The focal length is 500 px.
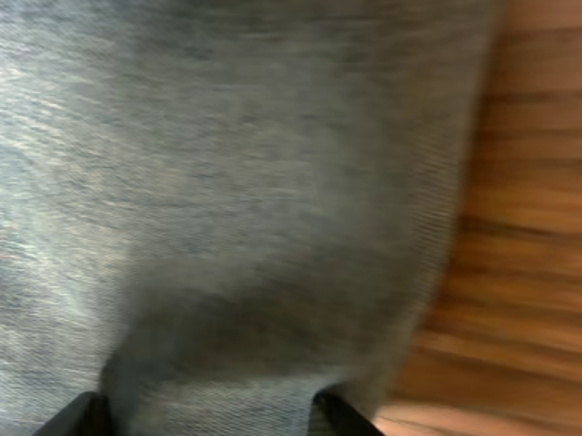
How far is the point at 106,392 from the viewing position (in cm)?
10.3

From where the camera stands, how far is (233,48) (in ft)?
0.262

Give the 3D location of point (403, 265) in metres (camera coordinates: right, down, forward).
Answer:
(0.019, 0.008, 0.090)

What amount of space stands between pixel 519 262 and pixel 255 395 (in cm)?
5.4

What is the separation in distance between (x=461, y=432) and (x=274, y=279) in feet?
0.156

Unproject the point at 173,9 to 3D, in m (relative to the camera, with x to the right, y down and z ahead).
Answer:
(-0.019, -0.033, 0.079)

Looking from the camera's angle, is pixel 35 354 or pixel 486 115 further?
pixel 35 354

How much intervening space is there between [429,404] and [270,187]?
0.172 ft

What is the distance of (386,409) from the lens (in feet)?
0.333

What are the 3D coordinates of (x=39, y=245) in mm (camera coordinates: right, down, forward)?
(-53, 6, 98)

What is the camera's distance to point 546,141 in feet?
0.266

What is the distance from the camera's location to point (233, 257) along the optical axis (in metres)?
0.092

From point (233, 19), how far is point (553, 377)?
82 millimetres

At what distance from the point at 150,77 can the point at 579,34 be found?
63 millimetres

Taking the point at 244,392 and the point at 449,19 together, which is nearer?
the point at 449,19

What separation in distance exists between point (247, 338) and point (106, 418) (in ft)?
0.113

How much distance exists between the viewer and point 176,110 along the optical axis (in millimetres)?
85

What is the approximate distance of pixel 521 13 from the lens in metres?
0.076

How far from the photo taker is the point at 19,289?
0.101m

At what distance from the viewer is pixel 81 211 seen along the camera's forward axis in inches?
3.70
